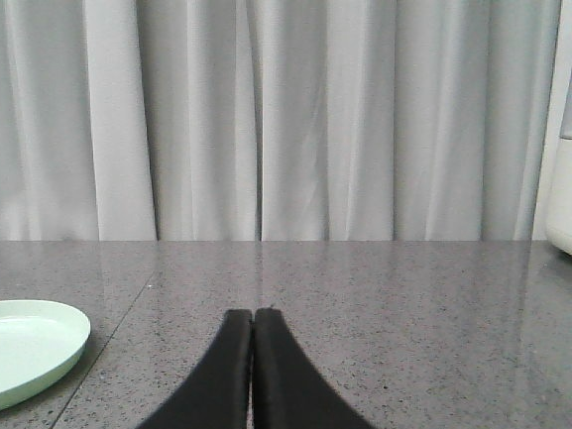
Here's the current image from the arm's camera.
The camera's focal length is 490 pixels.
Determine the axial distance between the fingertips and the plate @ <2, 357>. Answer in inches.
9.8 inches along the approach axis.
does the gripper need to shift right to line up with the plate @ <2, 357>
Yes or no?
No.
